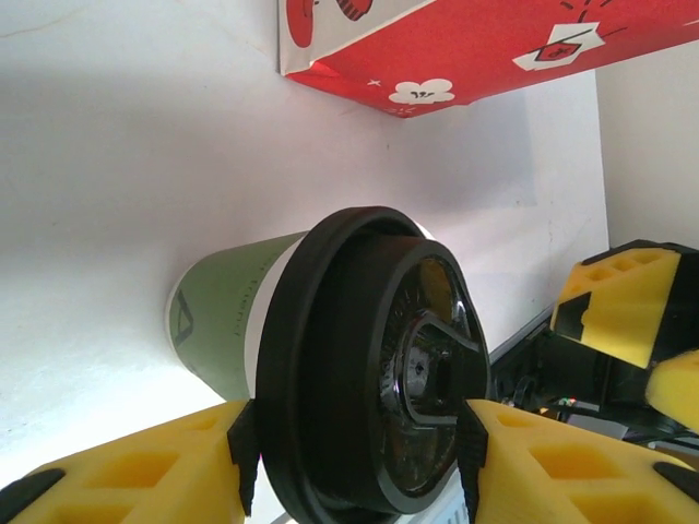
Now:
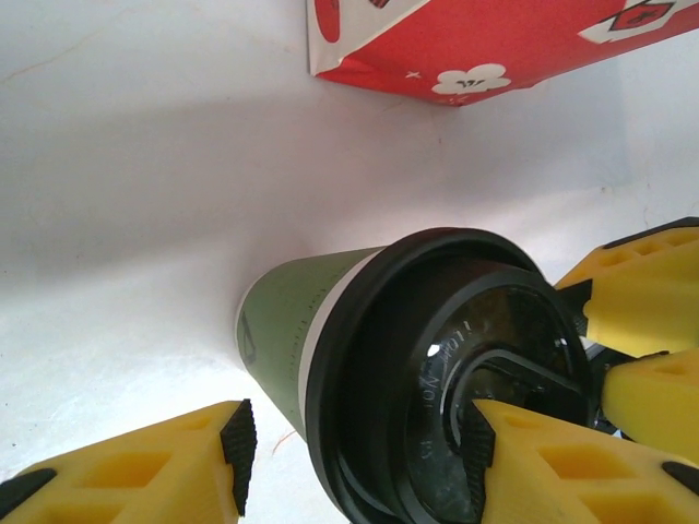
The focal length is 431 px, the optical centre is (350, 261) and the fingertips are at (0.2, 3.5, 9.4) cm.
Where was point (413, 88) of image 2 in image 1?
[372, 96]
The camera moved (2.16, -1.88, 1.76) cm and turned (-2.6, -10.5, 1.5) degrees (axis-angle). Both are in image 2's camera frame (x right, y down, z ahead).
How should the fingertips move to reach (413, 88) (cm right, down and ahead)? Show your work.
In image 1: (372, 96)
Lens distortion: small
Corrected for the turn = (372, 96) rotated by (2.6, 10.5, -1.5) degrees = (449, 67)
Shift in x = 449 - 413 = 36 px
Pixels from centre = 449 - 350 = 99 px
Depth = (focal length × move right - pixels from centre × move ahead) / shift = (431 × 2.16 - 99 × 1.76) / 36 = (930.96 - 174.24) / 36 = 756.72 / 36 = 21.0 cm
Right of the camera = (x - centre x) × depth / focal length = (413 - 350) × 21.0 / 431 = 3.1 cm
Down from the camera = (y - centre y) × depth / focal length = (88 - 261) × 21.0 / 431 = -8.4 cm
Offset = (right, down, depth) - fingertips = (3.1, -8.4, 21.0) - (0.2, 3.5, 9.4) = (2.9, -11.9, 11.6) cm
Between the fingers? no
